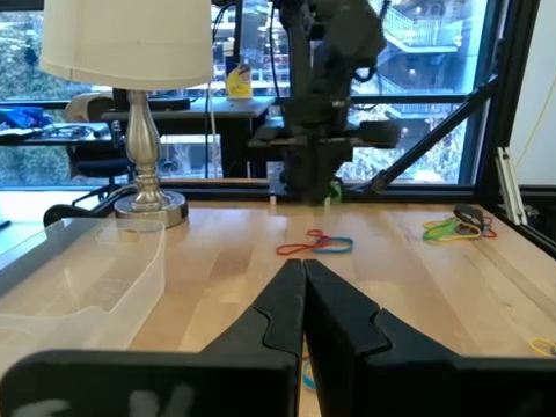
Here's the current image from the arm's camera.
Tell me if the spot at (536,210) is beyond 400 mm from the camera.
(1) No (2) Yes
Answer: 2
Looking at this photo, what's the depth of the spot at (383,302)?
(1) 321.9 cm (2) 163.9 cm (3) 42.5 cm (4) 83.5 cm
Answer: 3
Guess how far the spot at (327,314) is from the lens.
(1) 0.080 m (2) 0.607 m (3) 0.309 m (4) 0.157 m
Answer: 1
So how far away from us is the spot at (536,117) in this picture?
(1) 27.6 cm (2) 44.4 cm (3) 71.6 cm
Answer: 3
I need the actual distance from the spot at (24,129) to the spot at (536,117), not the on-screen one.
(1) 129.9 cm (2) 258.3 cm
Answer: 2
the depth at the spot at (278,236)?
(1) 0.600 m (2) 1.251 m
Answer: 1
